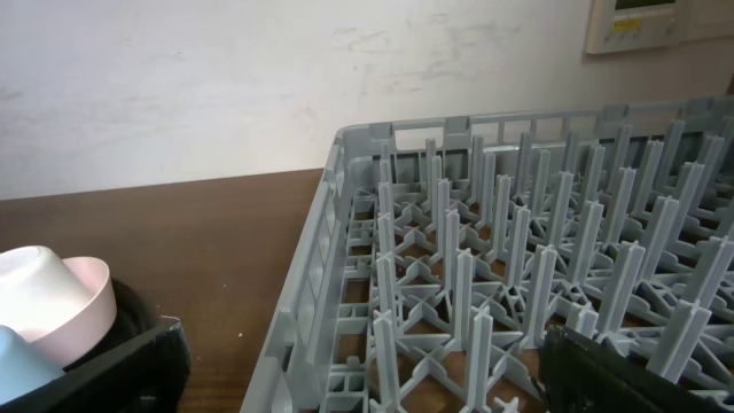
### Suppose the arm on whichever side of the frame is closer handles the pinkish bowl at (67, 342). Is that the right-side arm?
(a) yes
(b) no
b

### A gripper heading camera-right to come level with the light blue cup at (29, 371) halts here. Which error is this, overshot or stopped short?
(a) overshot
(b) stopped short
a

